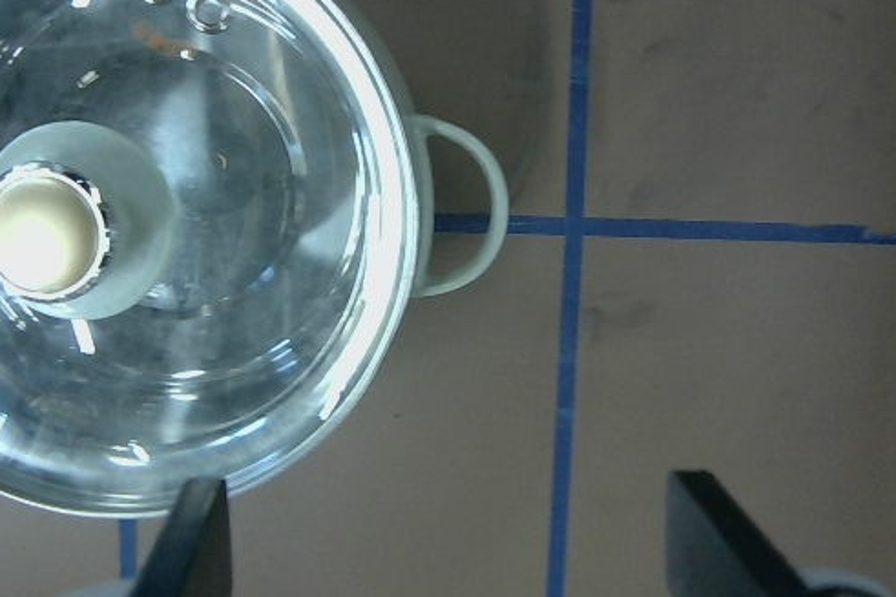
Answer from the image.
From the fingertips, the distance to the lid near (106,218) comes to 6 inches.
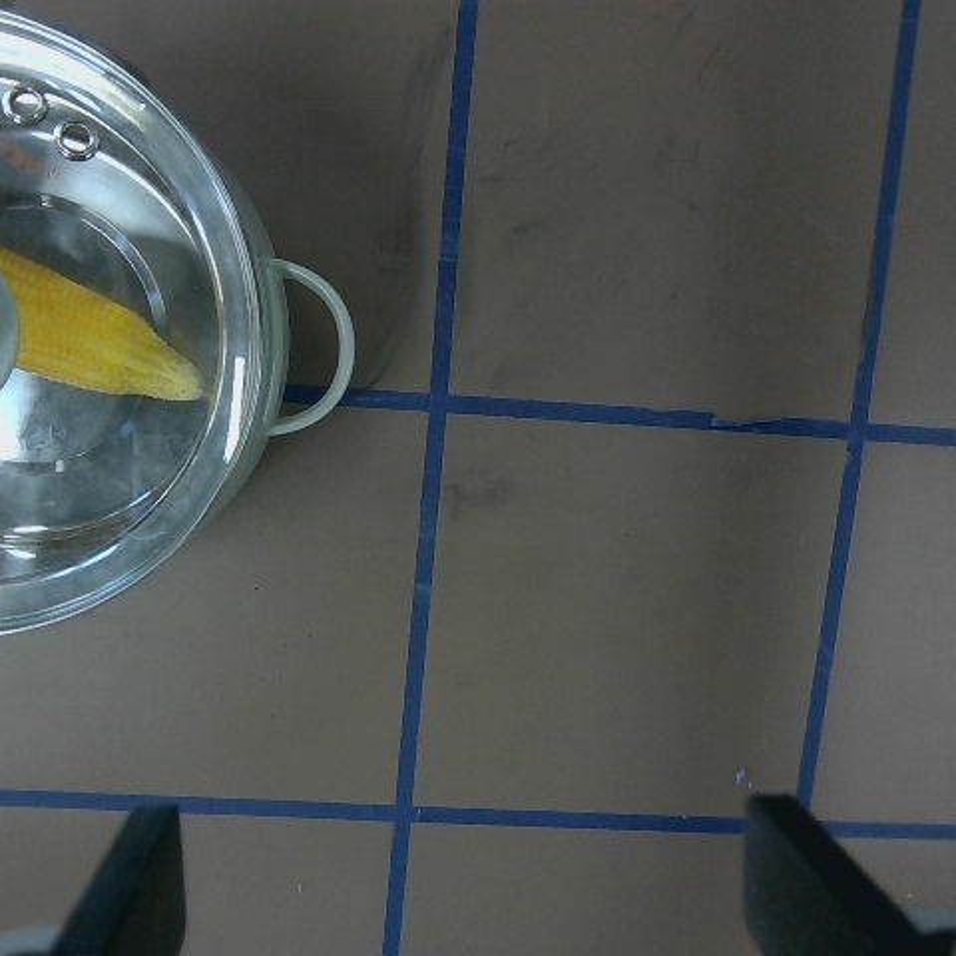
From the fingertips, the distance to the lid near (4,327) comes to 10 inches.
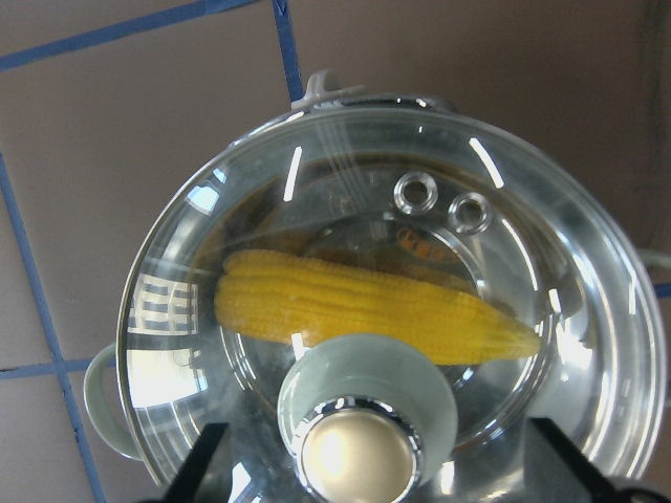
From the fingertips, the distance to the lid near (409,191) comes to 5 inches.
